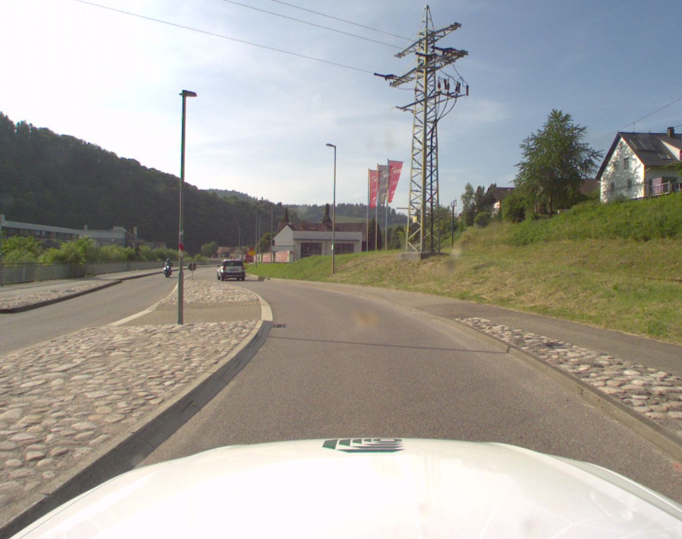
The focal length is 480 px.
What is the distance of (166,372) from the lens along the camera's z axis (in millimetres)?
5710

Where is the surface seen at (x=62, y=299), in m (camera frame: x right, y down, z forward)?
(-11.20, 1.15, 19.88)

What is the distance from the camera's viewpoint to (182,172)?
10.5 meters

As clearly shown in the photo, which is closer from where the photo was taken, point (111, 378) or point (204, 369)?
point (111, 378)

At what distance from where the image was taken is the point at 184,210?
10659 mm

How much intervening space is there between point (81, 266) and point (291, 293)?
26174 millimetres

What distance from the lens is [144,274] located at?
48.5m

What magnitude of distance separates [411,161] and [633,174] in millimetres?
43849

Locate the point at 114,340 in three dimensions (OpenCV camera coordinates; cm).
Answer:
(-368, 112, 804)

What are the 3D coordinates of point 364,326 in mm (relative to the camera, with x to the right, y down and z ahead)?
(511, 1180, 10317)

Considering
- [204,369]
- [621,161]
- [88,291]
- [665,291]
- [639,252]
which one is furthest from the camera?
[621,161]

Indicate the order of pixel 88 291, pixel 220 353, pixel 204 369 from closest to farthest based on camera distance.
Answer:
1. pixel 204 369
2. pixel 220 353
3. pixel 88 291

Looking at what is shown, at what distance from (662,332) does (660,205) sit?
33523mm

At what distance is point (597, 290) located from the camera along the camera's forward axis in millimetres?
11667

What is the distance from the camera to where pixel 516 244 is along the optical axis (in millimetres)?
58720

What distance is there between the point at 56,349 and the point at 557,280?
12.1 metres

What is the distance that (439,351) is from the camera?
24.7 feet

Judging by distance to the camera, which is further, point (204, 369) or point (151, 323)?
point (151, 323)

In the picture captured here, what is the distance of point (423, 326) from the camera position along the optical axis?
10118mm

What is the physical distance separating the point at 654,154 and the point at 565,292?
53352 millimetres

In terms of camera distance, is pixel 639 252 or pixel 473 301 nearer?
pixel 473 301

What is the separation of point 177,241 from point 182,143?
7.00 ft

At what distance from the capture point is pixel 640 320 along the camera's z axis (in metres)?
8.79
